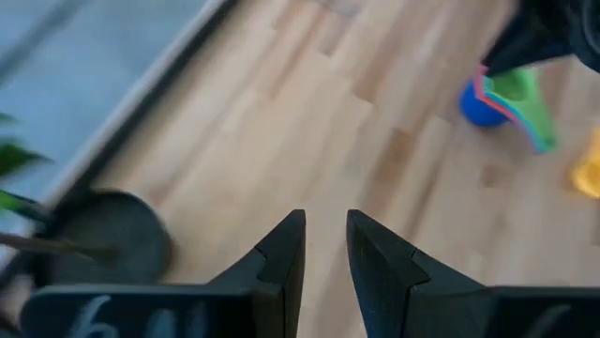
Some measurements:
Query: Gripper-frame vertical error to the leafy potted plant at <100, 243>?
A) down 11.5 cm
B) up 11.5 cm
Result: A)
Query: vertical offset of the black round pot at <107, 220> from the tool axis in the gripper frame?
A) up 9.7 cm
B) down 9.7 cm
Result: B)
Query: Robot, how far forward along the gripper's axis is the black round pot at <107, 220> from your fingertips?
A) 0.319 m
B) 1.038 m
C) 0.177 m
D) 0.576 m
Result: C)
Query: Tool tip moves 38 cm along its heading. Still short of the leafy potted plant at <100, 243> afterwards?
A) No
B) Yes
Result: A)
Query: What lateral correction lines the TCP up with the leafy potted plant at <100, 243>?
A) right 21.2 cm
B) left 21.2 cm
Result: B)
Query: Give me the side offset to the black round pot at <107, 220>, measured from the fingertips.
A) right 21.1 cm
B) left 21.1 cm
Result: B)
